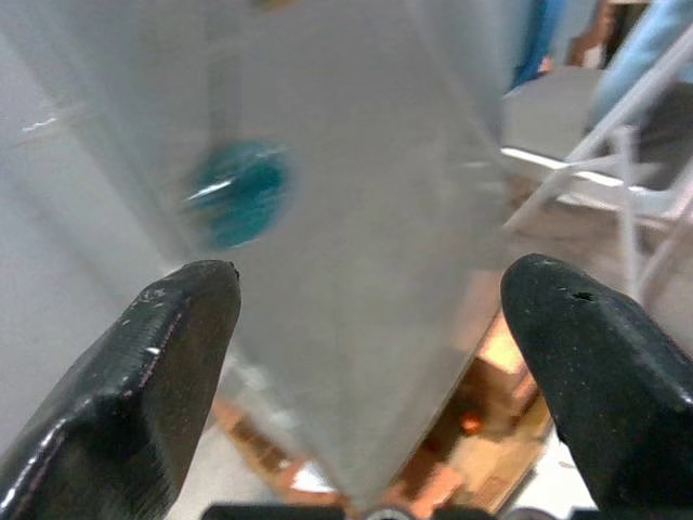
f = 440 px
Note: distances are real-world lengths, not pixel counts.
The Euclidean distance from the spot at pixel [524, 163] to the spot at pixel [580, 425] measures 32.1 inches.
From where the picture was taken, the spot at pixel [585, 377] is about 2.9 inches away.
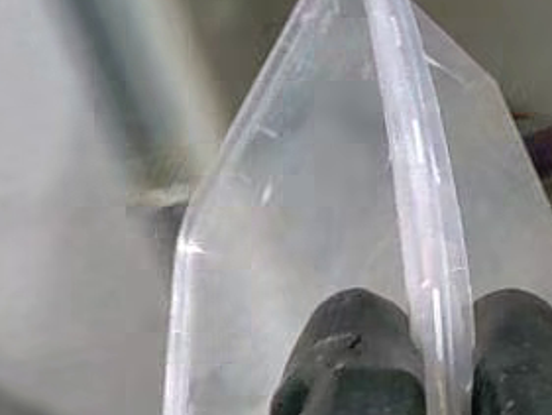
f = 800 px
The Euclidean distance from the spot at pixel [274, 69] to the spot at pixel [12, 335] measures 31.5 inches.
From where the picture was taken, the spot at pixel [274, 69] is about 7.9 inches away.
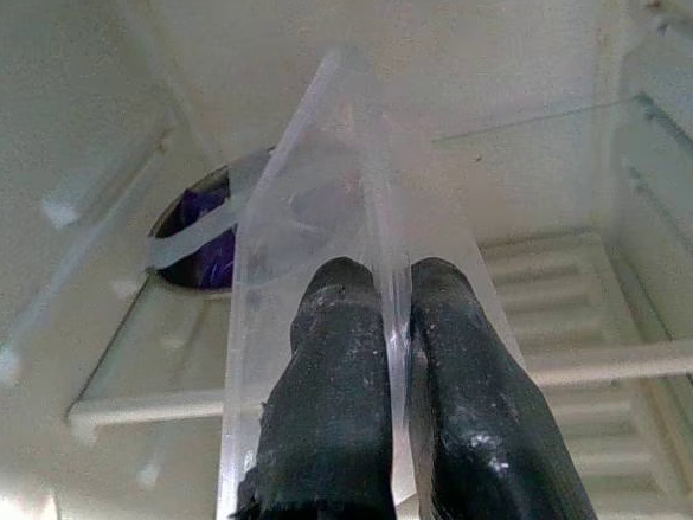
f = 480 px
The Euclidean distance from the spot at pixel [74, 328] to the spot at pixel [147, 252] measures 2.8 inches.
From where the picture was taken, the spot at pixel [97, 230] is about 12.1 inches away.
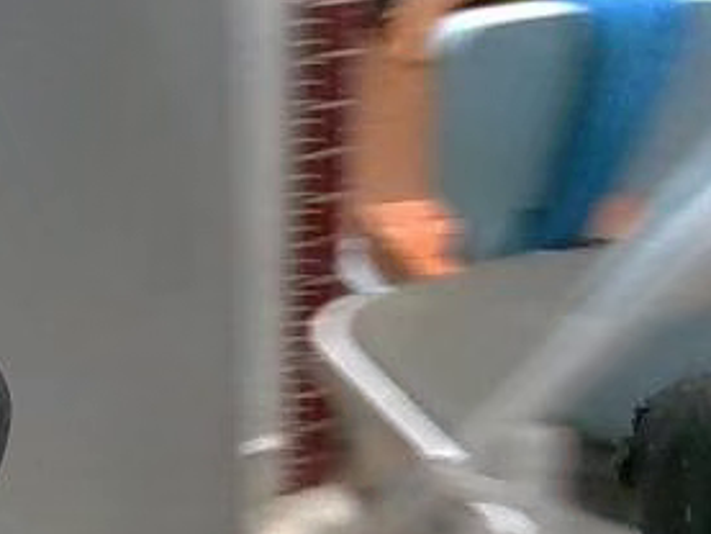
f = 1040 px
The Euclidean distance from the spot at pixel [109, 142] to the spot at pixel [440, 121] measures 18.5 inches.
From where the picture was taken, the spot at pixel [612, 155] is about 37.5 inches away.
